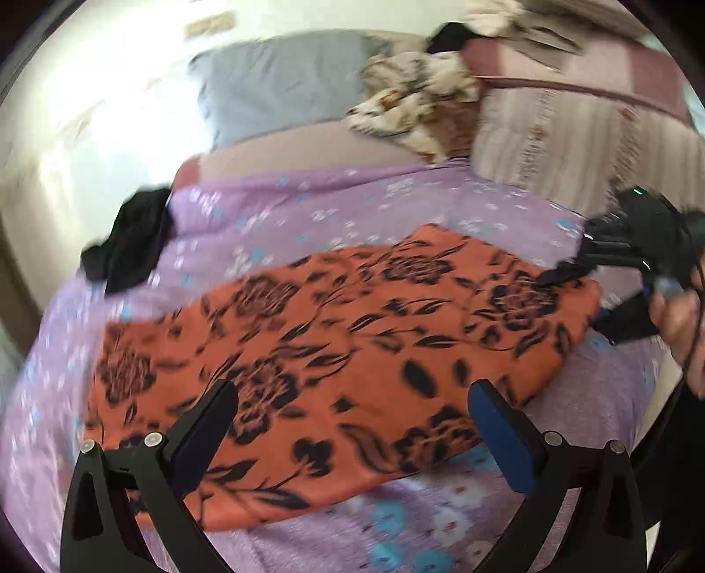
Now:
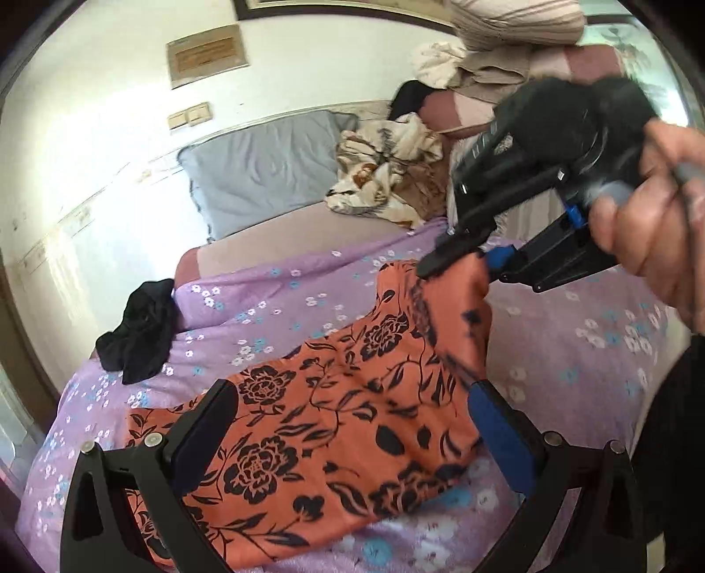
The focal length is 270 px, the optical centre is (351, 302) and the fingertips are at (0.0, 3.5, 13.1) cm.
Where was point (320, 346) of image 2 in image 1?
[330, 260]
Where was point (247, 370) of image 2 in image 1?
[242, 280]
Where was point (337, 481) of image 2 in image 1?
[351, 424]
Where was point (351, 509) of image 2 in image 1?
[367, 462]
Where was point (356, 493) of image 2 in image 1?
[375, 441]
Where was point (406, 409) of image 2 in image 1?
[439, 339]
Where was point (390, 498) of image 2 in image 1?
[416, 450]
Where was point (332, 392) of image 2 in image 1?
[344, 311]
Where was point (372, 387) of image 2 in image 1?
[394, 308]
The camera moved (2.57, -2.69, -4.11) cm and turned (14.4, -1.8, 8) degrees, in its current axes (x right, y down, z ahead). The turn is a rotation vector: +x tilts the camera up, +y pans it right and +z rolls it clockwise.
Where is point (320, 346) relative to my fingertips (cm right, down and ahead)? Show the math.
In image 1: (330, 260)
Lens distortion: small
Corrected for the turn = (330, 260) rotated by (-14.4, 1.8, -8) degrees = (338, 331)
Disparity in x = 338 - 320 = 18 px
Pixels from centre = 338 - 351 = -13 px
Depth = (focal length · move right - pixels from centre · move ahead) / disparity = (270 · 2.57 - (-13) · (-4.11)) / 18 = (693.9 - 53.43) / 18 = 640.47 / 18 = 35.6 cm
Right of the camera = (x - centre x) · depth / focal length = (320 - 351) · 35.6 / 270 = -4.1 cm
Down from the camera = (y - centre y) · depth / focal length = (346 - 302) · 35.6 / 270 = 5.8 cm
Offset = (right, down, depth) - fingertips = (-4.1, 5.8, 35.6) - (0.0, 3.5, 13.1) = (-4.1, 2.3, 22.5) cm
Between the fingers? no
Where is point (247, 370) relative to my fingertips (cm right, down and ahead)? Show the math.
In image 1: (242, 280)
Lens distortion: small
Corrected for the turn = (242, 280) rotated by (-14.4, 1.8, -8) degrees = (253, 363)
Disparity in y = 363 - 370 = -7 px, too small to triangulate
Depth ≈ 33.5 cm
Right of the camera ≈ -13.9 cm
Down from the camera ≈ 9.1 cm
Offset = (right, down, depth) - fingertips = (-13.9, 9.1, 33.5) - (0.0, 3.5, 13.1) = (-13.9, 5.6, 20.4) cm
Between the fingers? no
